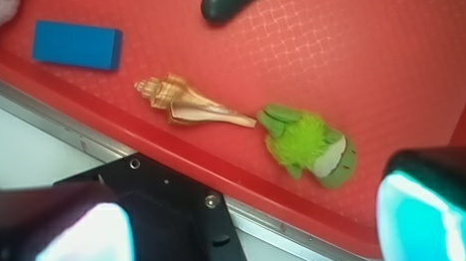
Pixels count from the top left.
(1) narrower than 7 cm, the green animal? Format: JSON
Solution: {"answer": true}
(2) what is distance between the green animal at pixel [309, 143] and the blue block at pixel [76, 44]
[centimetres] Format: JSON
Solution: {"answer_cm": 17.0}
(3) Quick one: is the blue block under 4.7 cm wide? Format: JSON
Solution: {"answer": true}
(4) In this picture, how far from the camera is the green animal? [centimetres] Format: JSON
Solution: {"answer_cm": 20.2}
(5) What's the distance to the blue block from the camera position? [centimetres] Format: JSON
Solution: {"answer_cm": 22.6}
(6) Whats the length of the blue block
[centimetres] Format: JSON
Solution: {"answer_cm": 6.1}
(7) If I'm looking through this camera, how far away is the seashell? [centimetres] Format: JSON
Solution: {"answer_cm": 21.4}
